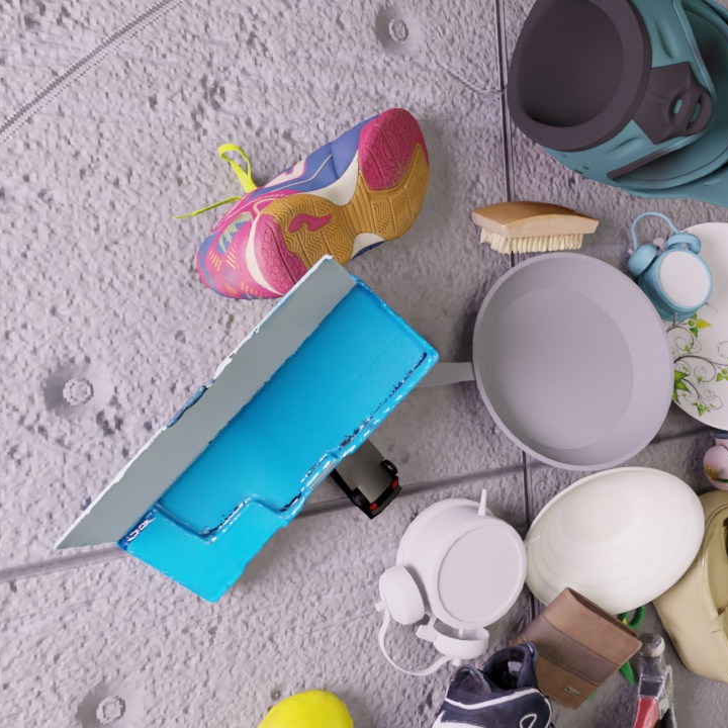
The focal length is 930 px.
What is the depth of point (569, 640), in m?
0.866
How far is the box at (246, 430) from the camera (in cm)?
62.8
